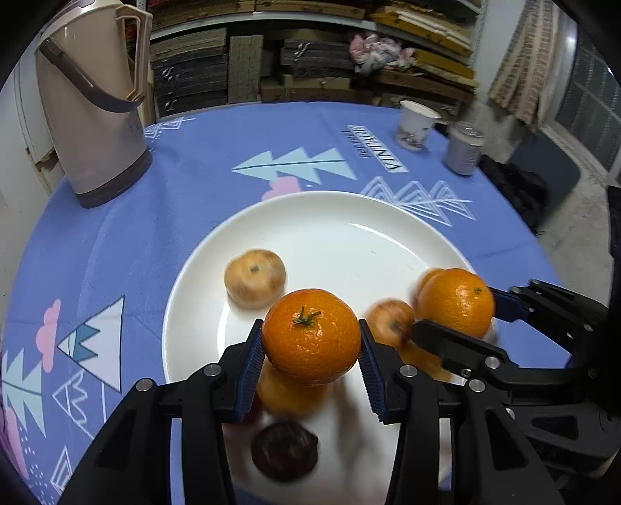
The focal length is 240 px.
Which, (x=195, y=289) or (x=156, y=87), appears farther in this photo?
(x=156, y=87)

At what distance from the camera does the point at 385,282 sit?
20.4 centimetres

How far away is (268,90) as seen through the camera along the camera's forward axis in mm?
982

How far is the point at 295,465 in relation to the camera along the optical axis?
3.80 inches

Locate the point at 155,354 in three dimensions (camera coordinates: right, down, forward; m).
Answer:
(-0.126, 0.072, 0.152)

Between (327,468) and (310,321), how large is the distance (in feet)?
0.374

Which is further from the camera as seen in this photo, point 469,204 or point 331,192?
point 469,204

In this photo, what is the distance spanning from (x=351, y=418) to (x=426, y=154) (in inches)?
17.58

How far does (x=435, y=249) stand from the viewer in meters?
0.209

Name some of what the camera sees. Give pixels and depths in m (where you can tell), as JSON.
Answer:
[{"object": "tan round fruit", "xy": [255, 277], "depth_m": 0.159}, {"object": "blurred orange fruit", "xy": [288, 392], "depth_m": 0.113}, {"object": "mandarin", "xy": [311, 337], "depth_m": 0.089}, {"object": "blue tablecloth", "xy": [217, 162], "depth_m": 0.301}, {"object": "white plate", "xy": [333, 249], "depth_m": 0.217}, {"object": "thermos", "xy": [91, 101]}]

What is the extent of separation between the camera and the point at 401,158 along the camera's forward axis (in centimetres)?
35.6

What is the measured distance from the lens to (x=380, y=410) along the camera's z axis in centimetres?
6.6

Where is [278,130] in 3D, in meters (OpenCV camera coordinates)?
(-0.059, -0.236, 0.371)

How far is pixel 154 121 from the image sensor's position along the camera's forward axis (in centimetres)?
85.6

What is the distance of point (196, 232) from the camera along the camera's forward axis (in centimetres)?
22.5

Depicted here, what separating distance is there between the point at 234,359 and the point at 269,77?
1.653 meters

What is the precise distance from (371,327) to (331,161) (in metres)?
0.255

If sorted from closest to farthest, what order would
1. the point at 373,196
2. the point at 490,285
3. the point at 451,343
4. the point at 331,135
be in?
the point at 451,343 < the point at 490,285 < the point at 373,196 < the point at 331,135
